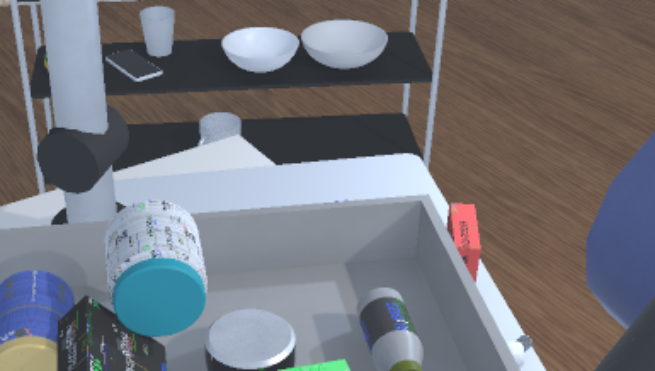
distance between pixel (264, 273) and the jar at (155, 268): 23.0 centimetres
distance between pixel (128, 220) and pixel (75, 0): 20.9 centimetres
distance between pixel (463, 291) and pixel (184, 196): 39.8 centimetres
